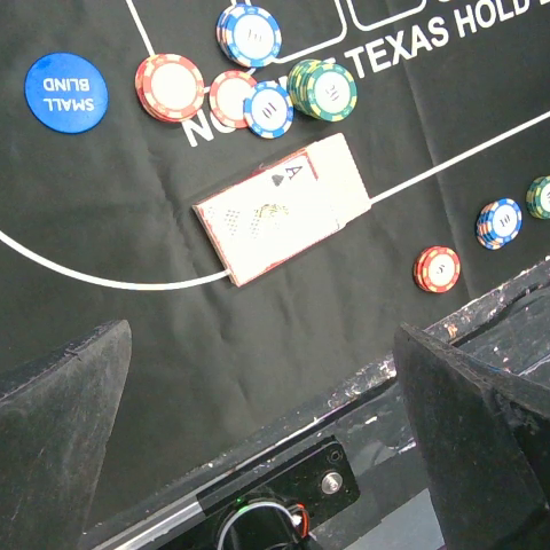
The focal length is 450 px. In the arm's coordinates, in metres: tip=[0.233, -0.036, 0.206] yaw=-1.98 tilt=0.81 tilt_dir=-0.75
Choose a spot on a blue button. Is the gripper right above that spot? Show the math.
Blue button: pixel (67, 97)
Spot straight below the gripper: (175, 271)
Error right in the picture ~ -0.069 m
Error up in the picture ~ 0.115 m
Picture right, in the arm's axes = (cos(yaw), sin(yaw)) = (cos(-1.98), sin(-1.98)) = (-0.398, -0.917)
Picture up, in the arm's axes = (-sin(yaw), cos(yaw)) = (0.917, -0.398)
Move = error right * picture right + error up * picture up = -0.069 * (-0.398, -0.917) + 0.115 * (0.917, -0.398) = (0.133, 0.018) m
Target = tip + move = (0.233, -0.036) + (0.133, 0.018) = (0.366, -0.018) m
Distance to move = sqrt(0.133**2 + 0.018**2) = 0.134 m
Lined up (within 0.02 m)? 0.134 >= 0.02, so no
